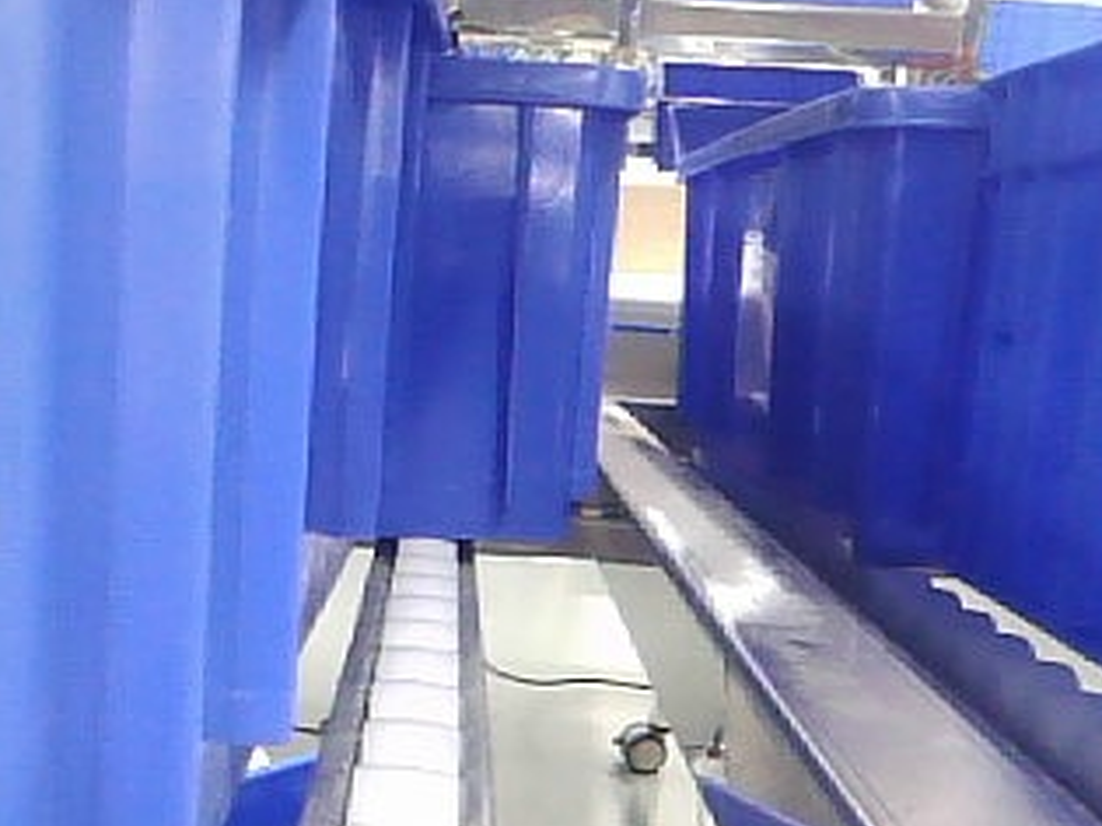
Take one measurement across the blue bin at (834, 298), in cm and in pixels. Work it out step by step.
True span ≈ 15.4 cm
Edges: (834, 99), (834, 516)
Apparent span = 516 − 99 = 417 px
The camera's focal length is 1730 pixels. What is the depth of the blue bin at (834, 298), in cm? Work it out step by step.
Depth = focal length × true span / apparent span = 1730 × 15.4 / 417 = 63.9 cm
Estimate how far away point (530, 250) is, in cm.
66.9
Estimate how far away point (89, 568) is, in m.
0.20
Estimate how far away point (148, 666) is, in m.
0.22
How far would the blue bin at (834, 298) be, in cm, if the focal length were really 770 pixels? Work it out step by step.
Depth = focal length × true span / apparent span = 770 × 15.4 / 417 = 28.4 cm
